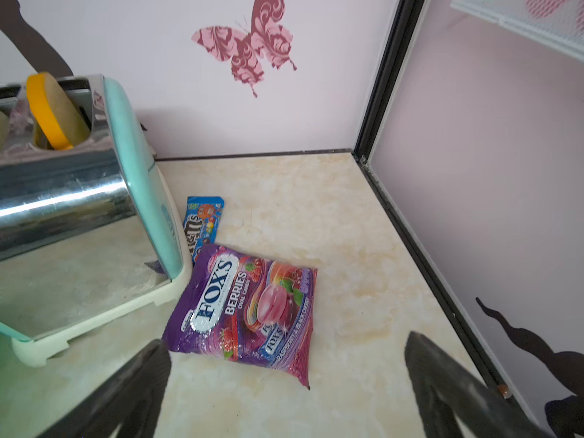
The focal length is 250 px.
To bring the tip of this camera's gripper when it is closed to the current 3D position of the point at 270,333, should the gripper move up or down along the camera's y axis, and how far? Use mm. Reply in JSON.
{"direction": "down", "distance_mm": 72}

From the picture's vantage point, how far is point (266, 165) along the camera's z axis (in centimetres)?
51.9

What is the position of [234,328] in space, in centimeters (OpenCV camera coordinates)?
(-6.6, 11.5, 28.0)

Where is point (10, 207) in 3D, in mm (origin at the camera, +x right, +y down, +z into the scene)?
(-209, -8, 177)

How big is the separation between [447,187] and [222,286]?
380mm

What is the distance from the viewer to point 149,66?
422 millimetres

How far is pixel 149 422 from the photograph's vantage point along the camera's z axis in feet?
0.270

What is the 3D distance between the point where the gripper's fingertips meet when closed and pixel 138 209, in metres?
0.193

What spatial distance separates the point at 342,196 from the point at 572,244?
297 mm

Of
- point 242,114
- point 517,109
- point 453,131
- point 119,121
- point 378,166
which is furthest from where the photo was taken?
point 378,166

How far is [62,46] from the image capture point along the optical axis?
0.377 m

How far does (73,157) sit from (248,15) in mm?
358

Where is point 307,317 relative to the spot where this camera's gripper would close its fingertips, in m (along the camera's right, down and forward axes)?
(0.019, 0.063, 0.203)

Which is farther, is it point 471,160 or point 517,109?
point 471,160

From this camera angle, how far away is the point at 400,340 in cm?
31.4

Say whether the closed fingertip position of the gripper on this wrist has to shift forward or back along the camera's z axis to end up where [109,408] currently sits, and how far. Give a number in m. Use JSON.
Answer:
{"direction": "back", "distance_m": 0.032}

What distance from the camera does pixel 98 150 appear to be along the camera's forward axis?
0.203 meters

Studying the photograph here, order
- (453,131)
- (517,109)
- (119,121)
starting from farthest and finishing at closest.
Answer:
(453,131) > (517,109) > (119,121)

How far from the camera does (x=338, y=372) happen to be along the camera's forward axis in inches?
11.25

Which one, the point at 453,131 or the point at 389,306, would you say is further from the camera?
the point at 453,131

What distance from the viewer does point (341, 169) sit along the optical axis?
53.1 cm

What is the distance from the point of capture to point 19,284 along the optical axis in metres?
0.200

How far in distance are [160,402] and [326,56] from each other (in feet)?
1.752

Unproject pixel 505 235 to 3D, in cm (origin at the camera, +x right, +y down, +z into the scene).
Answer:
(28.0, 2.0, 33.0)

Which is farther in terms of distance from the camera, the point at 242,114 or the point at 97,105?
the point at 242,114

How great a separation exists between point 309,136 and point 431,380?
55.0 cm

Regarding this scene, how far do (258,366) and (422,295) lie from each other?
241 millimetres
